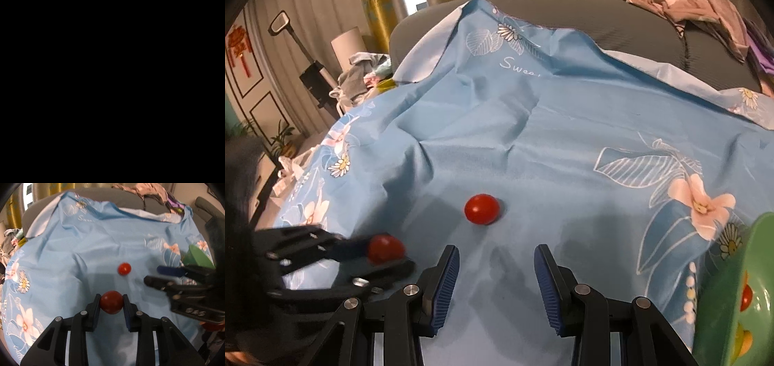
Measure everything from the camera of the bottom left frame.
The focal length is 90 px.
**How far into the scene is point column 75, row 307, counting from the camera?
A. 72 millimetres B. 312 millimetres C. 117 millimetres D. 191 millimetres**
C

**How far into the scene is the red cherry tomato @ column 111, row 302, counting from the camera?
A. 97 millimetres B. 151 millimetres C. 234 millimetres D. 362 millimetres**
A

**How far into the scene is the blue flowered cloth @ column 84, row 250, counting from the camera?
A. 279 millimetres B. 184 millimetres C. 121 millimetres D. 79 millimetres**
B

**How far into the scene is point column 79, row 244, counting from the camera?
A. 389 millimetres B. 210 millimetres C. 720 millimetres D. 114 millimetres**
B

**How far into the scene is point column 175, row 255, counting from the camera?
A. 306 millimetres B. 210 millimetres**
B

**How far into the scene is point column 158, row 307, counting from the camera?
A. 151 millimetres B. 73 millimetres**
A

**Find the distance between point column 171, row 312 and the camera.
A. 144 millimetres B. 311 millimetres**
A

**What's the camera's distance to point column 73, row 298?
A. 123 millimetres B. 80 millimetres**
A

